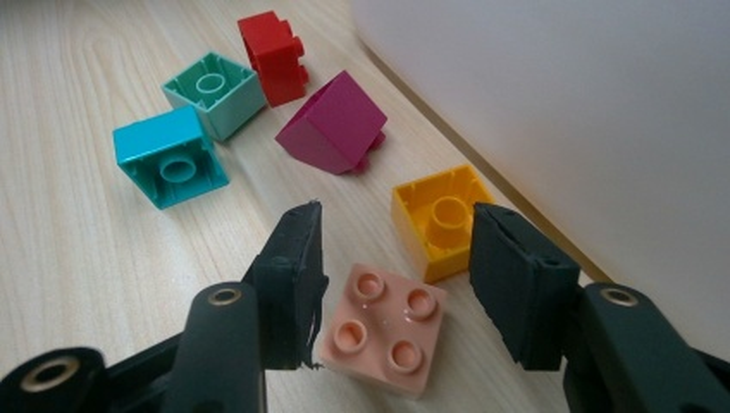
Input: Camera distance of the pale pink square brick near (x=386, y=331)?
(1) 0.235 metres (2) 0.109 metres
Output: (2)
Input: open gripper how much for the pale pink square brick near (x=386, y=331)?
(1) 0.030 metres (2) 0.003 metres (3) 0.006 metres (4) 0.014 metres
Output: (1)
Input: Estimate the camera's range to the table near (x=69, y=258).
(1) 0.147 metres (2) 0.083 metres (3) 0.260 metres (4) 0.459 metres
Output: (1)
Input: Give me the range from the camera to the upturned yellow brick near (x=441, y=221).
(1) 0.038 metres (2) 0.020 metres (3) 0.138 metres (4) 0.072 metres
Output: (3)
